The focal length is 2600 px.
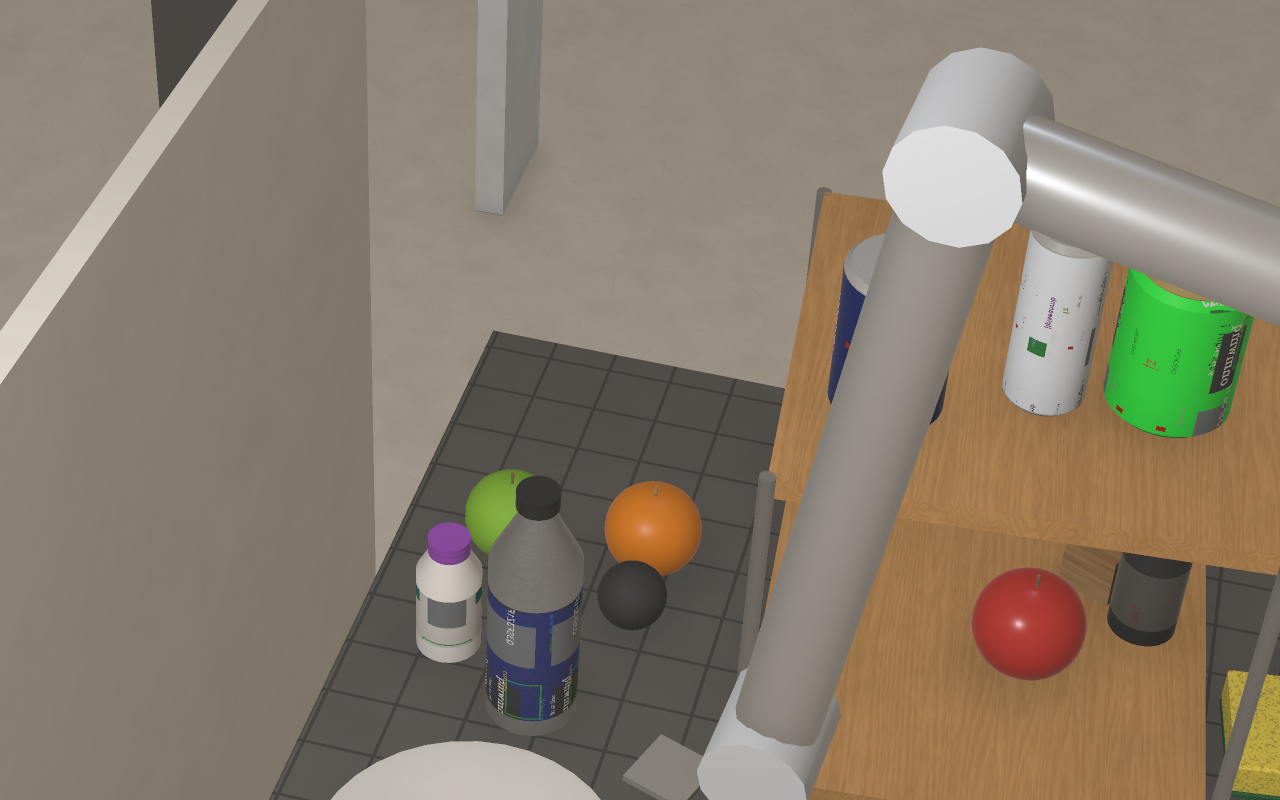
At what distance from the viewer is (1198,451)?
5.388 ft

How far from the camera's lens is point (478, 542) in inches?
75.94

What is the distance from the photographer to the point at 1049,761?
1.80 metres

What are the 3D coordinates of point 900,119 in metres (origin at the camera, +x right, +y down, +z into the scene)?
(0.374, -0.403, 3.744)

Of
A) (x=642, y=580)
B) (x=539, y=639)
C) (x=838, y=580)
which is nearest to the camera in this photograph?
(x=838, y=580)

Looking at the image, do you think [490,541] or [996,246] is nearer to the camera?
[996,246]

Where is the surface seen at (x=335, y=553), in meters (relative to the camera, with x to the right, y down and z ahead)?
(-0.262, 0.132, 2.241)

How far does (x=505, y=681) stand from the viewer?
1.79 meters

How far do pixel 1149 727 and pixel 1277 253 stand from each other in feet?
2.23

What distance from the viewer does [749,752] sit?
5.047 ft

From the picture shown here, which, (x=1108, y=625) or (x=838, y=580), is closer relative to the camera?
(x=838, y=580)

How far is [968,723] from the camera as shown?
1.83 metres

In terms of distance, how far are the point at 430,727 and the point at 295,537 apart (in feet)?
1.11

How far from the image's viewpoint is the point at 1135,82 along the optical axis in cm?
385.3

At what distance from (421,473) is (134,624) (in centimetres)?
135.1

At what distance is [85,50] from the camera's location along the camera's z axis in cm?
377.0

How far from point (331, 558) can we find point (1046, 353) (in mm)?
815
